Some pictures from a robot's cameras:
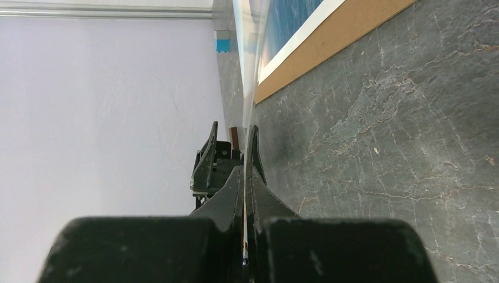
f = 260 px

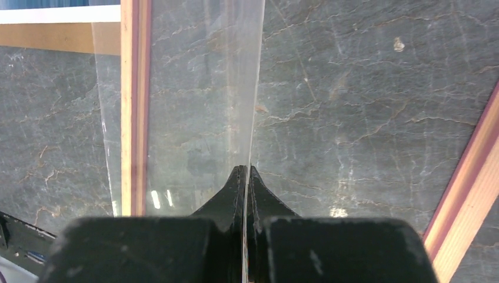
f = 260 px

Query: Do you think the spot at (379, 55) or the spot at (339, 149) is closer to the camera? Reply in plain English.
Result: Of the spot at (379, 55) and the spot at (339, 149), the one in front from the camera's view is the spot at (379, 55).
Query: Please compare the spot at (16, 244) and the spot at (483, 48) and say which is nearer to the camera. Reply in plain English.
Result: In the comparison between the spot at (16, 244) and the spot at (483, 48), the closer to the camera is the spot at (483, 48).
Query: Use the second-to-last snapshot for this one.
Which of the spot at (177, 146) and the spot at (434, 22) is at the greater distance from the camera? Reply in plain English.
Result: Ranking the spot at (177, 146) and the spot at (434, 22) by depth, the farther comes out as the spot at (177, 146).
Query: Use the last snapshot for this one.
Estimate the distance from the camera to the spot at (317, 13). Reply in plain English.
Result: The spot at (317, 13) is at a depth of 201 millimeters.
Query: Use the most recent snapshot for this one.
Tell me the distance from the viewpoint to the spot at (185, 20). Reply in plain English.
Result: Looking through the camera, the spot at (185, 20) is about 246 millimeters away.
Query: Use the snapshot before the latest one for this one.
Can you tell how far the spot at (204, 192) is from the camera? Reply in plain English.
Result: In camera coordinates, the spot at (204, 192) has a depth of 307 millimeters.
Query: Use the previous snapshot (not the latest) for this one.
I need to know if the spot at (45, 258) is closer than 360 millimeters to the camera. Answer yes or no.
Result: No
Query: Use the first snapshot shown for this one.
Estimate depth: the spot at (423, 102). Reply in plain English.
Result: The spot at (423, 102) lies at roughly 149 millimeters from the camera.
